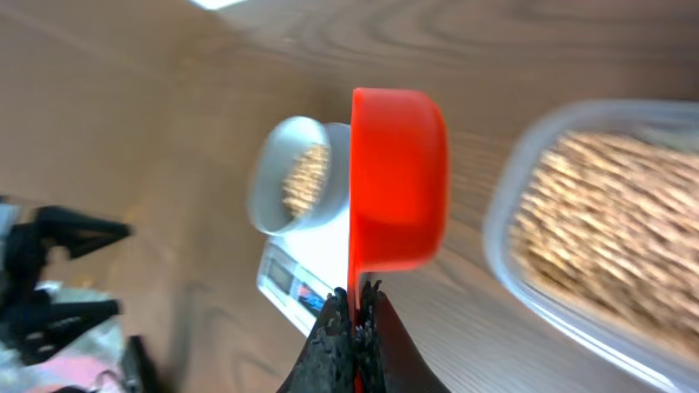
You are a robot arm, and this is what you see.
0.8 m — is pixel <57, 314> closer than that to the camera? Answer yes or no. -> yes
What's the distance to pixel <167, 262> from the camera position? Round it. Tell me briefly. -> It's roughly 0.76 m from the lens.
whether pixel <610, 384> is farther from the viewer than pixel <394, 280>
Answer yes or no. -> no
